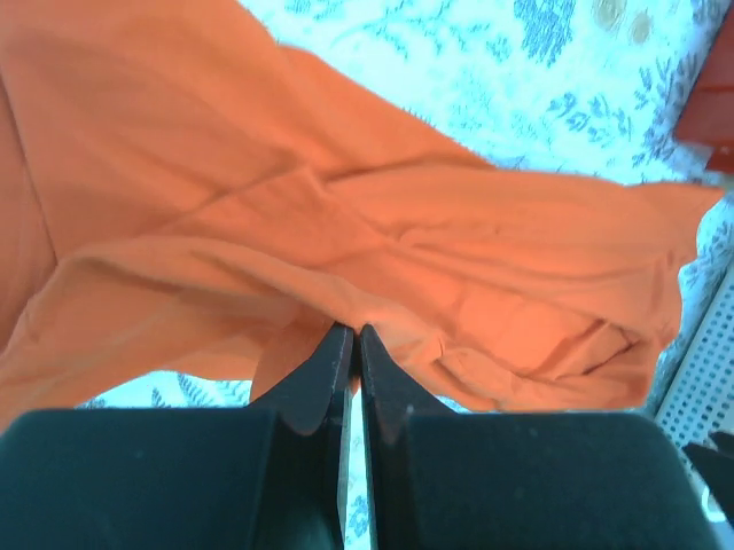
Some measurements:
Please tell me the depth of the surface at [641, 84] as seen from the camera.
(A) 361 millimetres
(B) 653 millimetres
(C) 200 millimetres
(A)
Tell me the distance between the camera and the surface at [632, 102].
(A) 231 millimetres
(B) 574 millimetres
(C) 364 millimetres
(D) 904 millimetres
(C)
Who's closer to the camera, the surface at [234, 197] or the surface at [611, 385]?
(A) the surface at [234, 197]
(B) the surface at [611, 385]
(A)
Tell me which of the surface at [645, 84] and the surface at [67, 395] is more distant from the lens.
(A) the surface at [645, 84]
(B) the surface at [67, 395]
(A)
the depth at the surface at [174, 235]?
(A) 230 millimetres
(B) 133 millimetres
(A)
